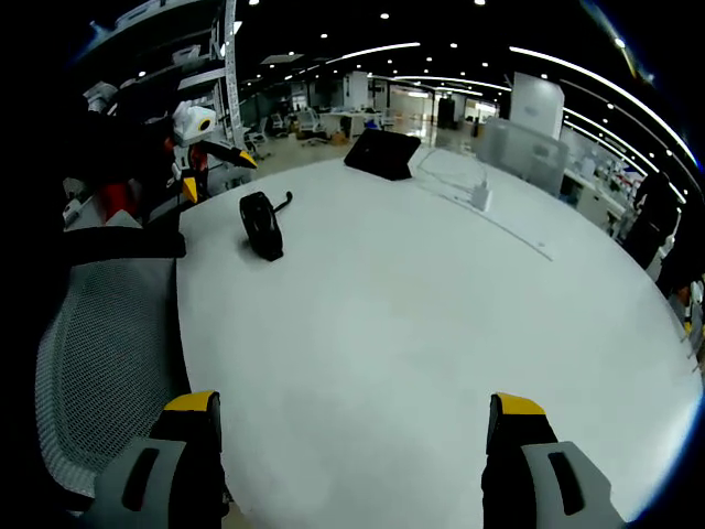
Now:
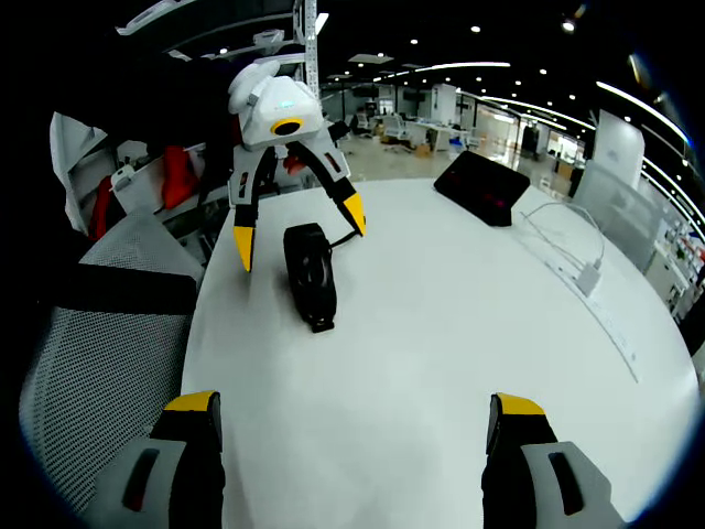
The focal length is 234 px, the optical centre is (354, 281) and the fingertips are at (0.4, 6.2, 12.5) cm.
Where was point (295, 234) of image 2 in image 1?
[247, 199]
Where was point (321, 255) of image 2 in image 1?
[268, 208]
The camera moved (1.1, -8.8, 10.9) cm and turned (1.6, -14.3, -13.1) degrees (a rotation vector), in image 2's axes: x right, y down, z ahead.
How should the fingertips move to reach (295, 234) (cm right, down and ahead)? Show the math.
Match in image 1: (247, 199)
Lens distortion: too large to triangulate
Depth ~ 22.7 cm
Right of the camera ~ -5.9 cm
Down from the camera ~ -4.7 cm
From the fingertips = (right, down, depth) - fingertips = (-5.9, -4.7, 22.7) - (0.4, 6.2, 12.5) = (-6.3, -10.9, 10.2) cm
Is that point where the fingertips would close? no
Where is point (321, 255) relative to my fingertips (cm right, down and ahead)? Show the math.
Match in image 1: (268, 208)
Lens distortion: too large to triangulate
Depth ~ 22.4 cm
Right of the camera = (x - centre x) * depth / focal length = (321 - 354) * 22.4 / 234 = -3.2 cm
Down from the camera = (y - centre y) * depth / focal length = (255 - 281) * 22.4 / 234 = -2.5 cm
From the fingertips = (right, down, depth) - fingertips = (-3.2, -2.5, 22.4) - (0.4, 6.2, 12.5) = (-3.6, -8.7, 9.9) cm
Is that point where the fingertips would close? no
